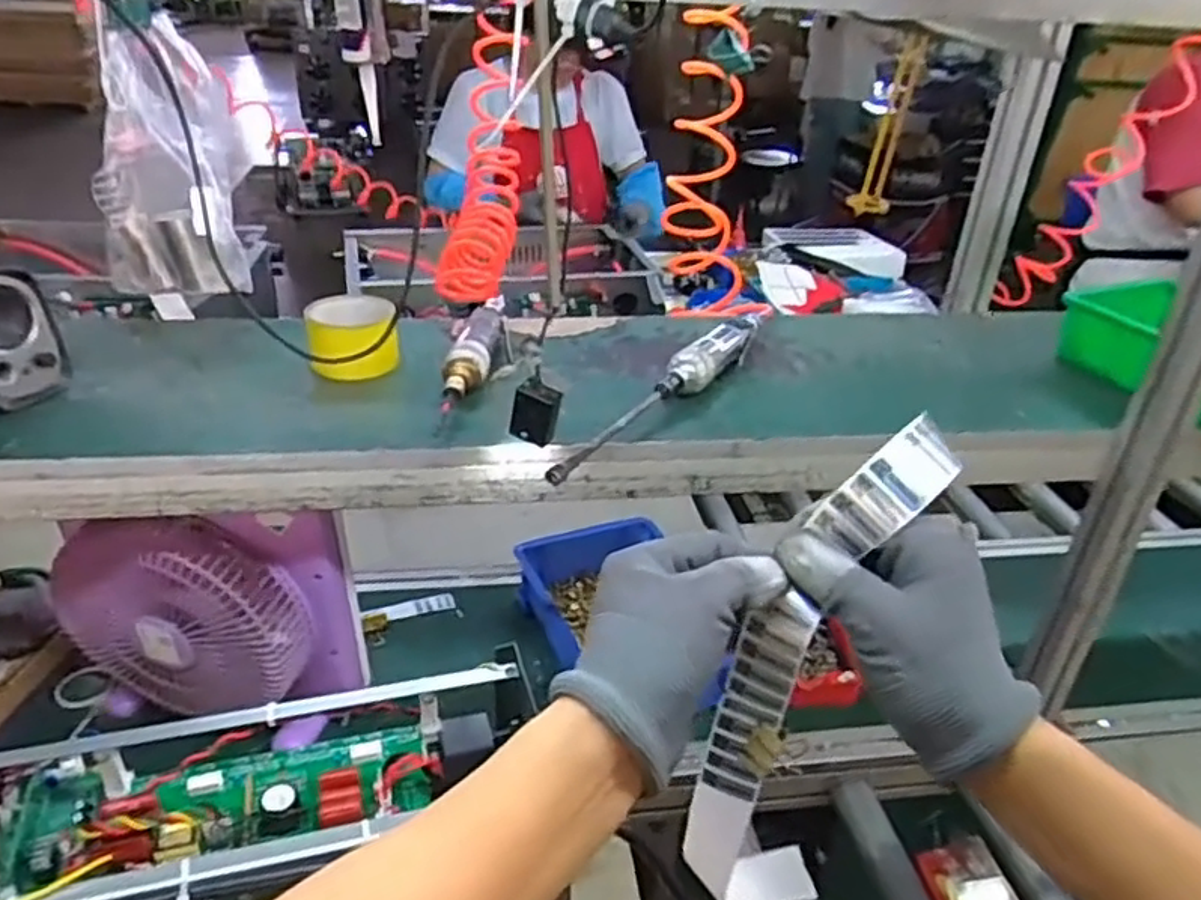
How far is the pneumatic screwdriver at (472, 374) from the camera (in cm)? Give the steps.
Edges: (487, 305), (437, 434)
True size parallel to the image plane ~ 13.6 cm
Apparent size = sqrt((487 - 437)**2 + (434 - 305)**2) = 138 px
Focal length ~ 860 px
Distance from the camera = focal length * true size / apparent size = 860 * 13.6 / 138 = 84.8 cm
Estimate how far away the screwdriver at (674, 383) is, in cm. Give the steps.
Edges: (545, 481), (763, 316)
True size parallel to the image plane ~ 25.8 cm
Apparent size = sqrt((763 - 545)**2 + (481 - 316)**2) = 273 px
Distance from the camera = focal length * true size / apparent size = 860 * 25.8 / 273 = 81.3 cm
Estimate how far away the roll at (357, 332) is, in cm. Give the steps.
Edges: (306, 339), (400, 338)
True size parallel to the image plane ~ 9.5 cm
Apparent size = sqrt((400 - 306)**2 + (339 - 338)**2) = 94 px
Distance from the camera = focal length * true size / apparent size = 860 * 9.5 / 94 = 86.9 cm
